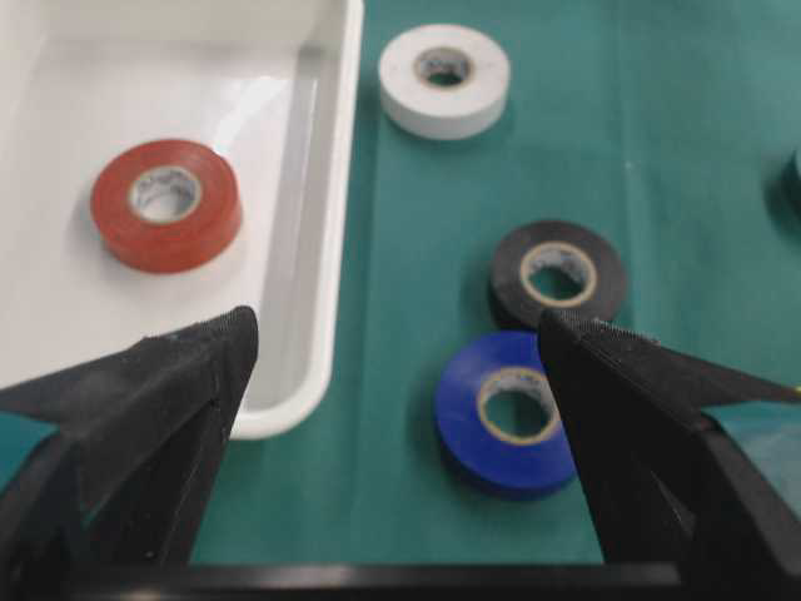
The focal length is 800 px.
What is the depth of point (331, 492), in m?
0.35
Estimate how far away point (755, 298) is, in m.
0.41
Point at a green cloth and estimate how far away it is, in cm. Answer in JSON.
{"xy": [648, 128], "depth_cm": 46.8}
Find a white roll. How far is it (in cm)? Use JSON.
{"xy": [443, 74], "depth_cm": 48.8}
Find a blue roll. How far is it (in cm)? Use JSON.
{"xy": [510, 466], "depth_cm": 33.8}
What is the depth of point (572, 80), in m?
0.49
